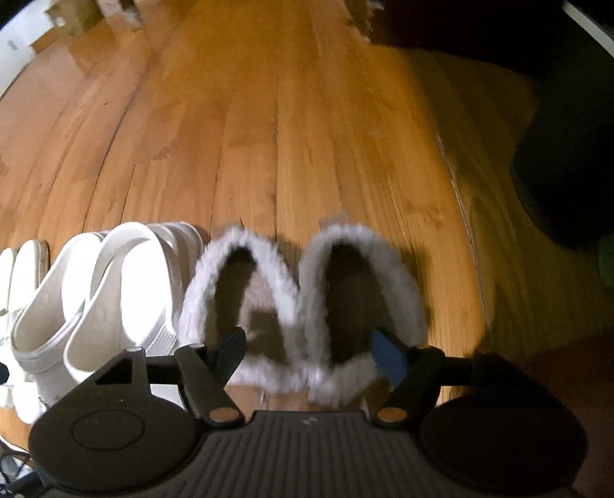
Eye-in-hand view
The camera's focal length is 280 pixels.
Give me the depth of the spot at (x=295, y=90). Its depth is about 13.9 in.
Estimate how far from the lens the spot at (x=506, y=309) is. It's 10.0 in away.
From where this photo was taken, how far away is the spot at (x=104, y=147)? It's roughly 13.7 in from the lens.
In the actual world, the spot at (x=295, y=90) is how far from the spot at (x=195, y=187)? Looks like 7.8 in.
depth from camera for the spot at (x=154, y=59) It's about 16.9 in away.
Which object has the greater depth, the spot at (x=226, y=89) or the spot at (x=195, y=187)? That's the spot at (x=226, y=89).
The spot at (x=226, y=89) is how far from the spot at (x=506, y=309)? I'd say 18.7 in.
